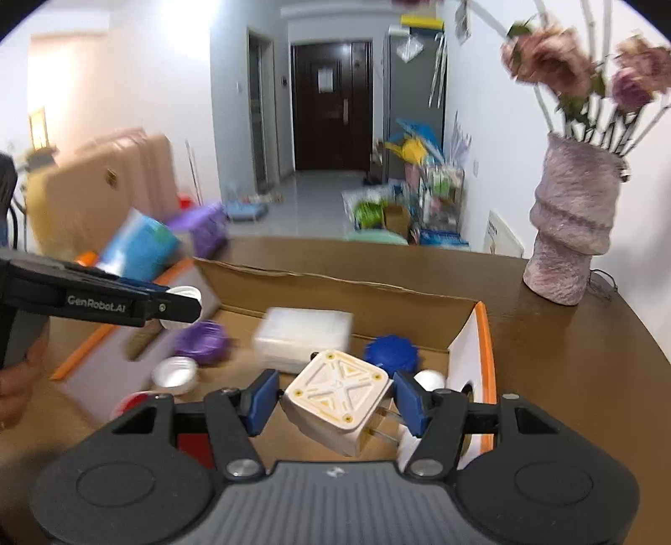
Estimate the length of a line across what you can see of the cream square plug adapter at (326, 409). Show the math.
Real size ≈ 4.1 cm
Edges: (312, 439), (354, 356)
Size in the image = √((354 − 312)² + (439 − 356)²) = 93 px
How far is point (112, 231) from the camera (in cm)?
45.7
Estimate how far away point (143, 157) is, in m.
0.421
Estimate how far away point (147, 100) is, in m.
2.081
